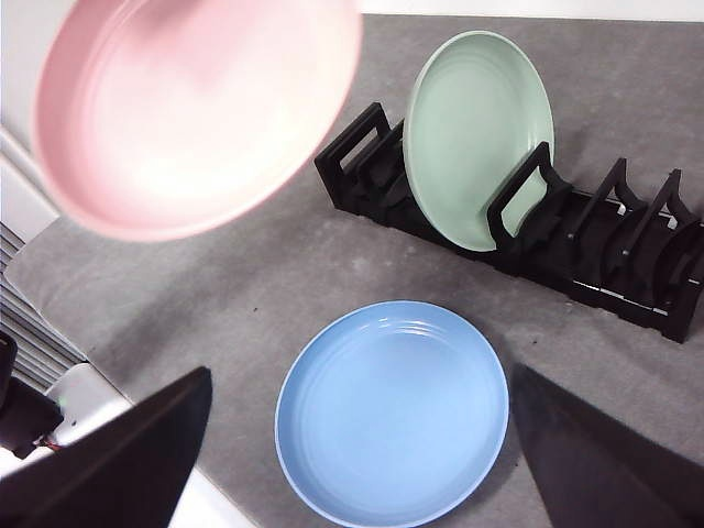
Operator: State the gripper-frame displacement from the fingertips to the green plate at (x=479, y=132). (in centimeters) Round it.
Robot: 11 to the right / 2 up / 39 forward
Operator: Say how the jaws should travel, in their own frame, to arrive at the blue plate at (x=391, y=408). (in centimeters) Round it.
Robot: 3 to the right / 20 down / 25 forward
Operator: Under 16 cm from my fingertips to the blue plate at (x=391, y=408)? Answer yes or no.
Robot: No
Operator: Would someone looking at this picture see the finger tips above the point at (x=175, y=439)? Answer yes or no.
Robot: Yes
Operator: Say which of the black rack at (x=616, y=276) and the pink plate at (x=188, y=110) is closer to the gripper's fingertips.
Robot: pink plate
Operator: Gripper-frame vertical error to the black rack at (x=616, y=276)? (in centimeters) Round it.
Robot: 9 down
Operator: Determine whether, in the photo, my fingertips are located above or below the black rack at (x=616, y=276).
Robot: Below
